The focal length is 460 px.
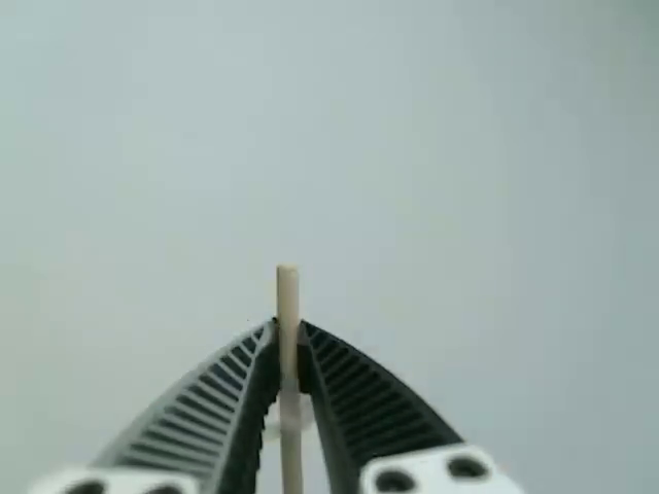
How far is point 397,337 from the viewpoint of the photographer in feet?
1.479

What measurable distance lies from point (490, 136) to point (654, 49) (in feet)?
0.761

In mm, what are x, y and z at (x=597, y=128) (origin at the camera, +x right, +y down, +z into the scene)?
(290, -130, 502)

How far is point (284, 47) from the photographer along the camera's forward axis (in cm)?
42.4

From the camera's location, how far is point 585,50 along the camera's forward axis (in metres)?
0.497

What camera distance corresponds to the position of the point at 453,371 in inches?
18.31

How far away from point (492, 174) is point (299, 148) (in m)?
0.200

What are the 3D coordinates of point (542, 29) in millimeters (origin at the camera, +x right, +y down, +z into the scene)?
(222, -228, 485)

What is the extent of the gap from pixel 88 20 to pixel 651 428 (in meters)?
0.699

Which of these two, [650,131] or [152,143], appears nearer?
[152,143]

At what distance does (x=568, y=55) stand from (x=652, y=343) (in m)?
0.331

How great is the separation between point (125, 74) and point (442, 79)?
0.292 m

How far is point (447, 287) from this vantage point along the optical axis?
0.463 m

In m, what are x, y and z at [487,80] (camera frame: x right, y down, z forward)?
(0.161, -0.170, 0.472)

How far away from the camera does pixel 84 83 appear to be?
15.11 inches

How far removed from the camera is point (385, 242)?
1.468ft

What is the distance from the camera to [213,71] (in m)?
0.409

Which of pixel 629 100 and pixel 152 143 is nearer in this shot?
pixel 152 143

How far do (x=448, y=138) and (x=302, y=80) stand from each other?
154 millimetres

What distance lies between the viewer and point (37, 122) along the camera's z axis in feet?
1.232
